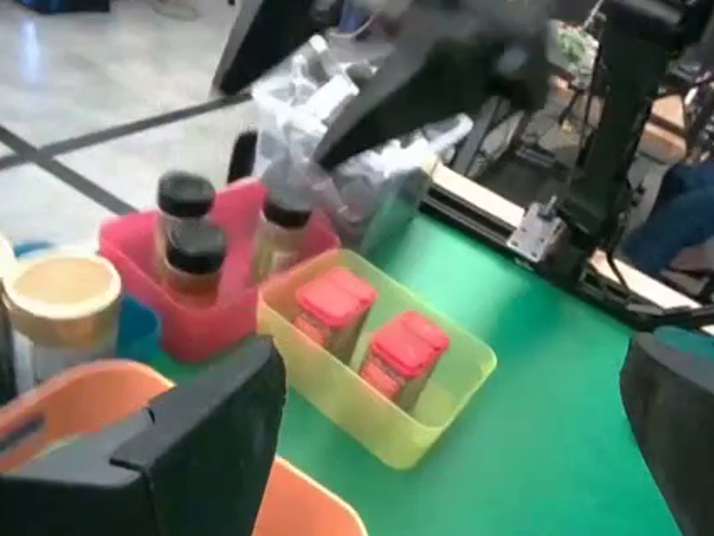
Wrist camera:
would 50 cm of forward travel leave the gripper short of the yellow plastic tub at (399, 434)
No.

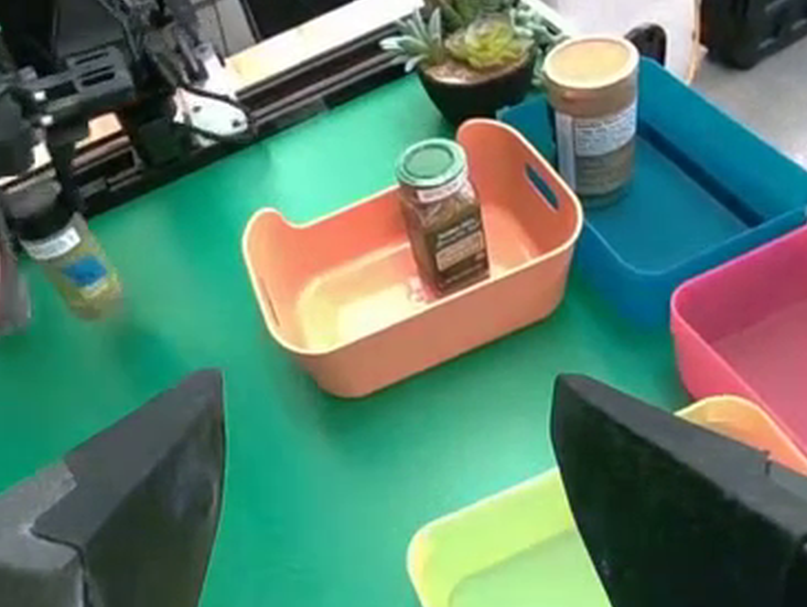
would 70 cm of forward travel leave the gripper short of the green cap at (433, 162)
No.

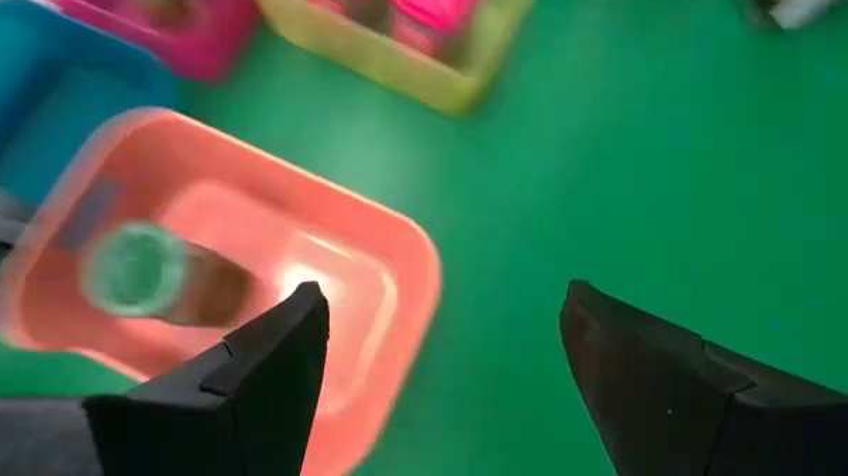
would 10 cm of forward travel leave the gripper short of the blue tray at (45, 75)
Yes.

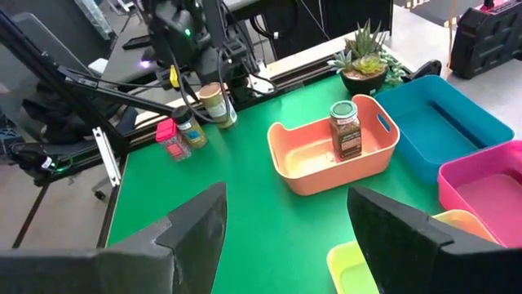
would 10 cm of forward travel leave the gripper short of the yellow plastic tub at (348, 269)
Yes.

